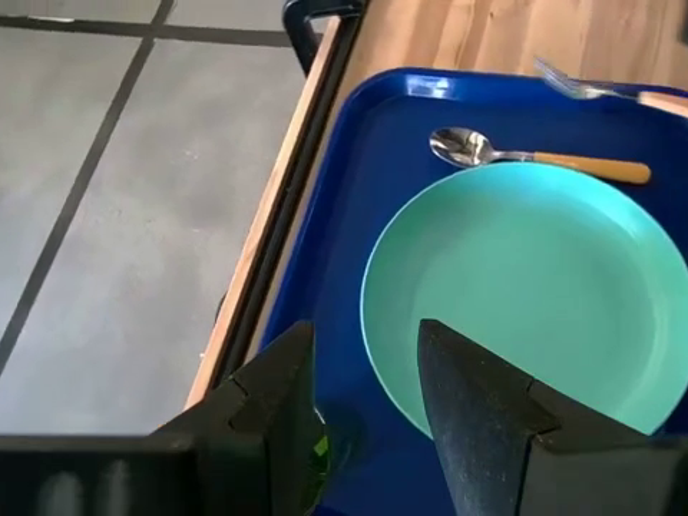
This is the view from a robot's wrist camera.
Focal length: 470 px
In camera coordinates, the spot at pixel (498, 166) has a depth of 16.6 inches.
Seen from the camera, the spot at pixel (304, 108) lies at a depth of 21.0 inches.
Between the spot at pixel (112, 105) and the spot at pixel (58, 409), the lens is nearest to the spot at pixel (58, 409).
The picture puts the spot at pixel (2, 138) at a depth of 80.1 inches.
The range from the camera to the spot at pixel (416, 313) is 16.9 inches.
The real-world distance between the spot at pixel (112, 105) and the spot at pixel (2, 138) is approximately 23.0 inches.
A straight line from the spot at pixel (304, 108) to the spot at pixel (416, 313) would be 10.7 inches long.
